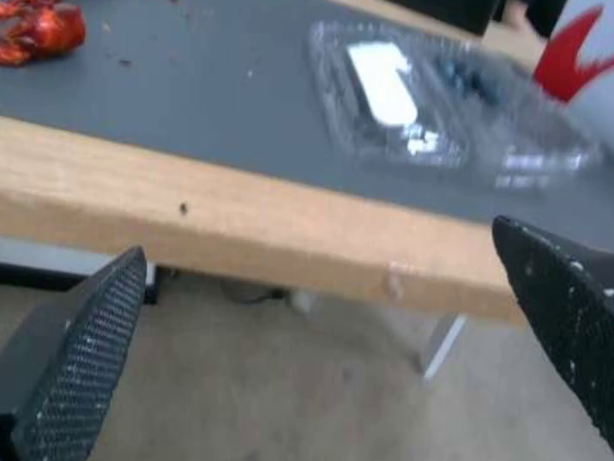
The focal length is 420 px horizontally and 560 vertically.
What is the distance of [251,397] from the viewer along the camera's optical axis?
1.029 m

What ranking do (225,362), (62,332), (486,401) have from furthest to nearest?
(486,401), (225,362), (62,332)

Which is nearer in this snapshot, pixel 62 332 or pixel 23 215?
pixel 62 332

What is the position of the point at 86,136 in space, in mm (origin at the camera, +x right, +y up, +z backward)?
(-121, 39, -221)

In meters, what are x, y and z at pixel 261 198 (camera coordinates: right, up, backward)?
(-0.025, 0.013, -0.234)

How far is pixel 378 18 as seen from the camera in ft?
1.976

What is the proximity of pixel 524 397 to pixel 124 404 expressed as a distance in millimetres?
1171

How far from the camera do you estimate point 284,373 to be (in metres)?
1.103

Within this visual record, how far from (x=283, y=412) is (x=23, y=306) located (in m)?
0.674

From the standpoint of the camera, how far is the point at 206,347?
3.535ft

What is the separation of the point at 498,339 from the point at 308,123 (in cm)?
139.8

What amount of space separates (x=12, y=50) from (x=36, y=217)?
0.105 meters

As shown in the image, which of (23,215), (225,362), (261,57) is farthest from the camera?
(225,362)

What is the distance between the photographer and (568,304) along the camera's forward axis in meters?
0.093

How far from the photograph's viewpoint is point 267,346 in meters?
1.138

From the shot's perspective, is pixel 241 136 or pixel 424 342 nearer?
pixel 241 136

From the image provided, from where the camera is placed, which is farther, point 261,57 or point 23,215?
point 261,57

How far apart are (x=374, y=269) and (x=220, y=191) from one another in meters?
0.089

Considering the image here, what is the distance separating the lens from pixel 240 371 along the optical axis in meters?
1.065

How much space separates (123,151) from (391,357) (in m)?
1.142

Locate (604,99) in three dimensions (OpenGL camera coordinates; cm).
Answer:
(33.6, 11.2, -48.7)

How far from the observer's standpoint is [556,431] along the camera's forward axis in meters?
1.313

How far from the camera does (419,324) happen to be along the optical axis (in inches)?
54.94
